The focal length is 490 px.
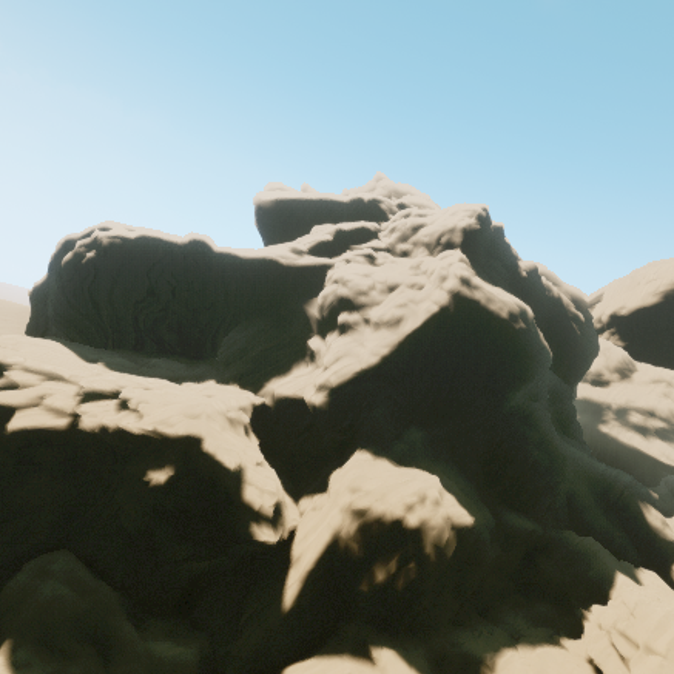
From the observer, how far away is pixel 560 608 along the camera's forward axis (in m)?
29.9

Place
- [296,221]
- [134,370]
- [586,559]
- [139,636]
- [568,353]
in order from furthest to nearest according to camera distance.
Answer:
[296,221]
[568,353]
[134,370]
[586,559]
[139,636]

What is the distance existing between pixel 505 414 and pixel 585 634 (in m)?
19.0

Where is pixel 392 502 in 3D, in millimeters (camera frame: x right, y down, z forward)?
(3360, 9866, 28895)

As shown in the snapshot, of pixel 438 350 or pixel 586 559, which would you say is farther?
pixel 438 350

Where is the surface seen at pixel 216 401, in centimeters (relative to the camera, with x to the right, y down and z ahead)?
(-760, 417, 3175)

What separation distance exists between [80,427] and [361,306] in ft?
79.2

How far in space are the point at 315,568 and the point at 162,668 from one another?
8.67m

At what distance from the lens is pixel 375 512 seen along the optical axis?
28.5 m

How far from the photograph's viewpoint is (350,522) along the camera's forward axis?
93.2 ft

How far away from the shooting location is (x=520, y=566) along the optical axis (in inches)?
1316

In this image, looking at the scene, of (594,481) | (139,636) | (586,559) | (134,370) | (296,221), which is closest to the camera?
(139,636)

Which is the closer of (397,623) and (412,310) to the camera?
(397,623)

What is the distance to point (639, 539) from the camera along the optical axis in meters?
44.5

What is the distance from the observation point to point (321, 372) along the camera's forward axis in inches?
1527

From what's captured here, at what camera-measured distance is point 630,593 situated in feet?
89.2

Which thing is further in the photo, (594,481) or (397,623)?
(594,481)

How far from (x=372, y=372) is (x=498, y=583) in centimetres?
1705

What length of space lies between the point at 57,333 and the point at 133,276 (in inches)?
532

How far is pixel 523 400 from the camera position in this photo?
146 feet

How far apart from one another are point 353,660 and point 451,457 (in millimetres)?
16709

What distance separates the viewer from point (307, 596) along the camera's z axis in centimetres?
2655

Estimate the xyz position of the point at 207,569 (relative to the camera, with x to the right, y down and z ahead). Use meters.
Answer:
(-8.67, 15.73, 33.07)
